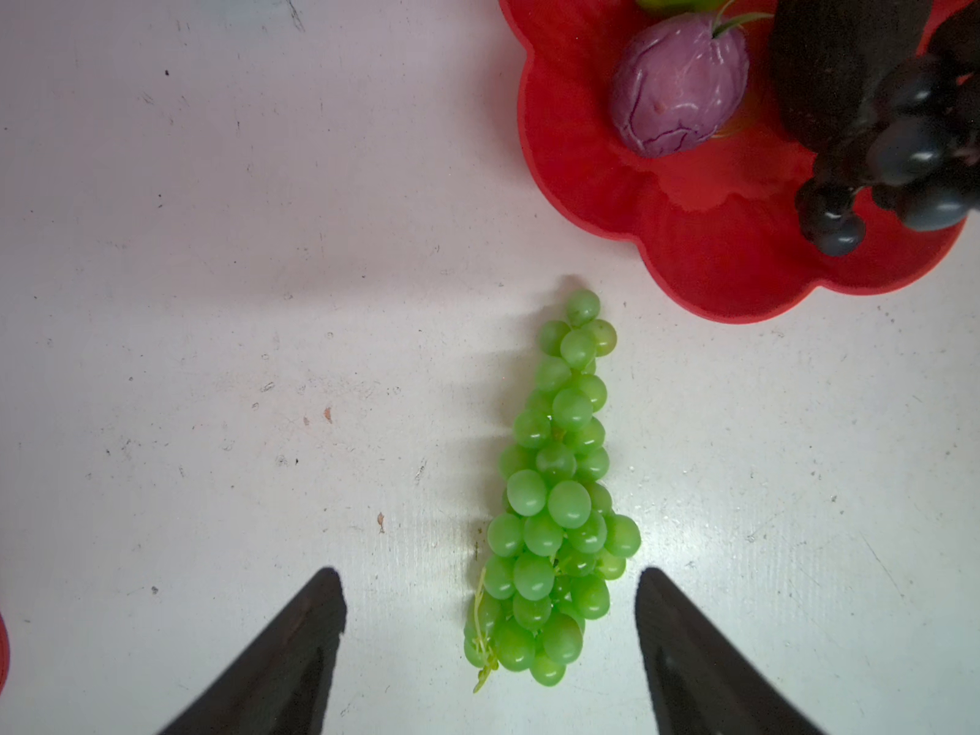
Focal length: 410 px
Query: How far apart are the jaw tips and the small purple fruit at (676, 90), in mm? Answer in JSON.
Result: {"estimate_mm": 199}
